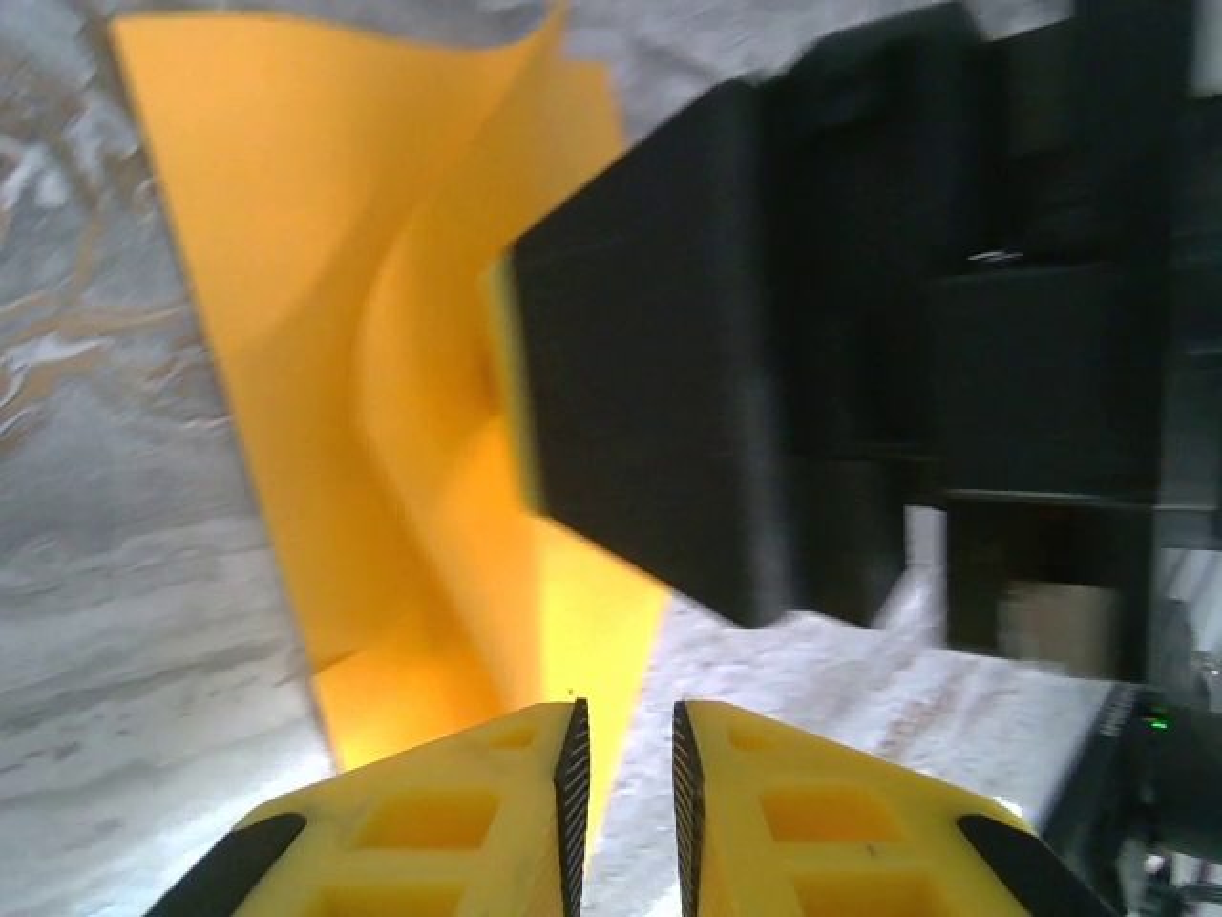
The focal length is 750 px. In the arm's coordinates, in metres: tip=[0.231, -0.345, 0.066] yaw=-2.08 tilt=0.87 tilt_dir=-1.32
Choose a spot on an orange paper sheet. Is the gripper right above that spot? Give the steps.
Orange paper sheet: at (350, 172)
Going straight down, the gripper lands at: (441, 681)
Gap right in the picture: about -0.021 m
Gap up in the picture: about 0.087 m
Picture right, in the arm's axes = (cos(yaw), sin(yaw)) = (cos(-2.08), sin(-2.08)) = (-0.487, -0.873)
Picture up, in the arm's axes = (-sin(yaw), cos(yaw)) = (0.873, -0.487)
Move = gap right * picture right + gap up * picture up = -0.021 * (-0.487, -0.873) + 0.087 * (0.873, -0.487) = (0.086, -0.024) m
Target = tip + move = (0.231, -0.345) + (0.086, -0.024) = (0.317, -0.369) m
Distance to move = sqrt(0.086^2 + (-0.024)^2) = 0.089 m
Lined up (within 0.02 m)? 0.089 >= 0.02, so no
